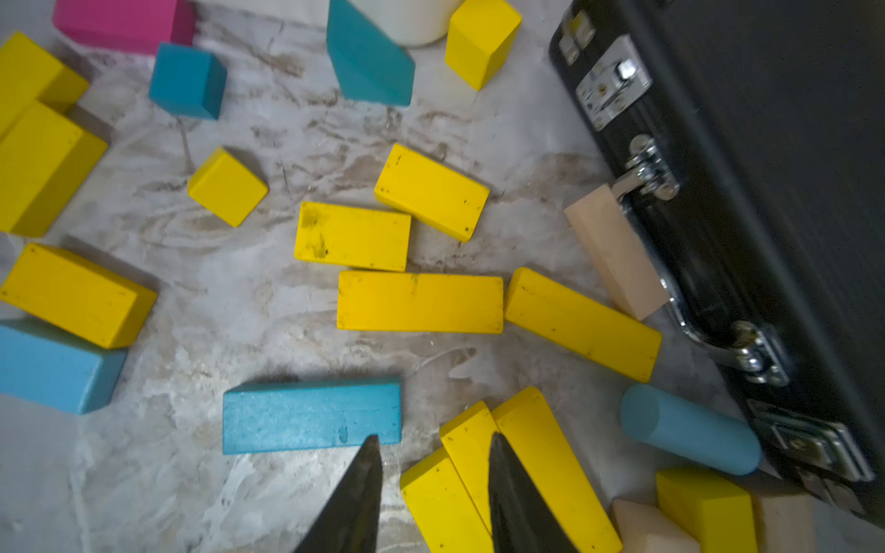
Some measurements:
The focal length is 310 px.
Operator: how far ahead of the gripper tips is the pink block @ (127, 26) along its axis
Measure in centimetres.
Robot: 14.3
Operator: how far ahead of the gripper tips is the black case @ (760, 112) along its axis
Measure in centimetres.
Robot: 9.7
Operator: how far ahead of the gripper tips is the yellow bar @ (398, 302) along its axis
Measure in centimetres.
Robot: 8.1
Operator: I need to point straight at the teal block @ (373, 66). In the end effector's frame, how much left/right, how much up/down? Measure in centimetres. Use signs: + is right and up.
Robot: -3.6, 10.7
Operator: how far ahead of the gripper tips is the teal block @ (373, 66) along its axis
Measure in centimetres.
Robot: 13.7
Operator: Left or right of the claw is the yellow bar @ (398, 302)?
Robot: left
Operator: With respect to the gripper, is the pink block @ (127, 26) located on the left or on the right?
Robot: left
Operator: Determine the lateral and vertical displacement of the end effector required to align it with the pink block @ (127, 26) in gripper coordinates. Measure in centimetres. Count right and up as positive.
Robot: -16.9, 12.6
